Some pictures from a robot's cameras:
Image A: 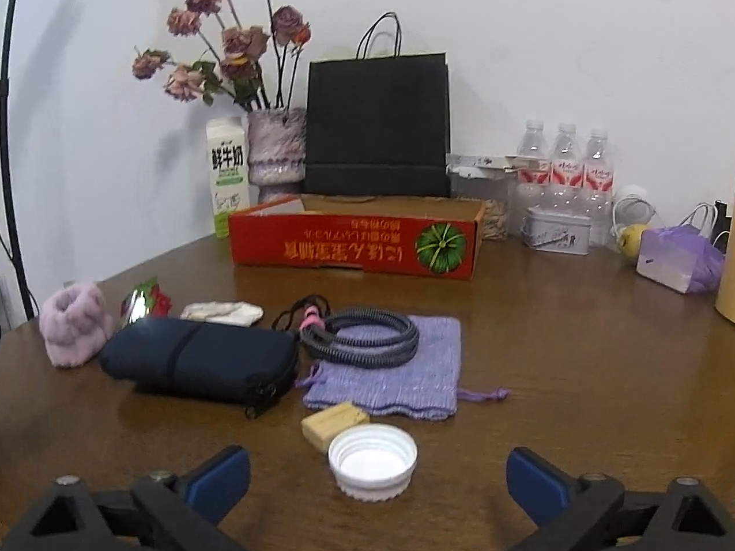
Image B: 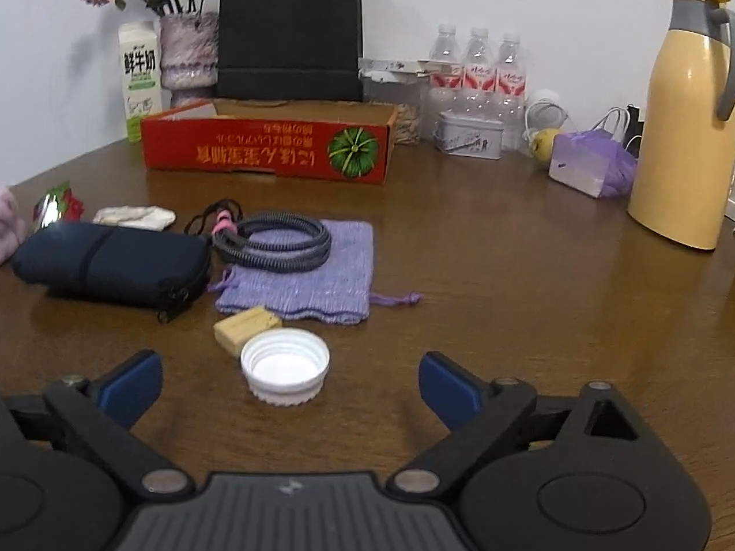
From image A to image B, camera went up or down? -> down
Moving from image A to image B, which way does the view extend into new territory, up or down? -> down
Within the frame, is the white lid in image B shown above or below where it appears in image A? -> above
